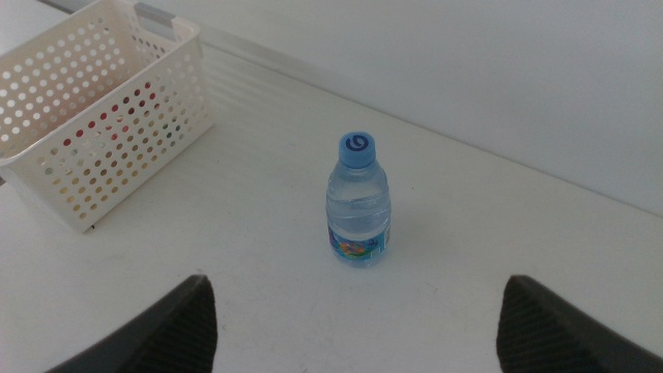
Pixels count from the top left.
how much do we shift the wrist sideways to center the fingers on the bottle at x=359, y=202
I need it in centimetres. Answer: Right by 1.8 centimetres
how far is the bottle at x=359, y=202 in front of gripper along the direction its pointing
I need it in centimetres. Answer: 29.3 centimetres
